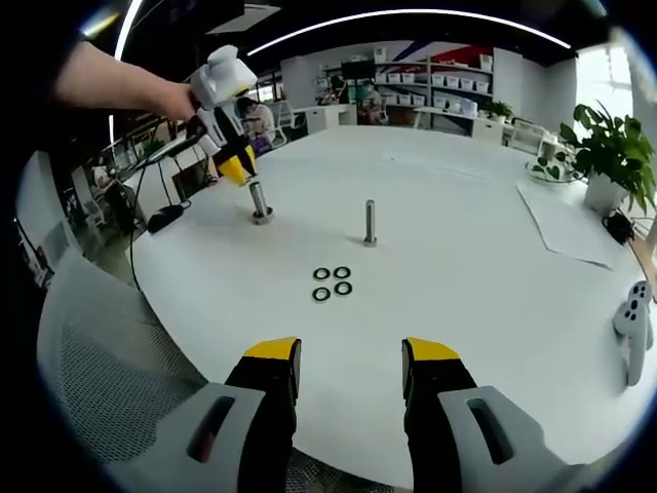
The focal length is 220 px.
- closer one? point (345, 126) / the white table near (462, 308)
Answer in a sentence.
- Looking at point (345, 126) and the white table near (462, 308), the camera sits closer to the white table near (462, 308).
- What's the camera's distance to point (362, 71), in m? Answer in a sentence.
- Looking through the camera, point (362, 71) is about 2.960 m away.
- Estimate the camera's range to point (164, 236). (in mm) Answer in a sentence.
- From the lens, point (164, 236) is about 365 mm away.
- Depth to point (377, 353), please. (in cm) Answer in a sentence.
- In camera coordinates, point (377, 353) has a depth of 16.7 cm.
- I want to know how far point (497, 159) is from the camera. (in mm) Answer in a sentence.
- Measured from the camera, point (497, 159) is 557 mm away.
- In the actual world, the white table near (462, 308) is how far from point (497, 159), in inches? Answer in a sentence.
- Going straight from the white table near (462, 308) to point (497, 159) covers 25.7 in.
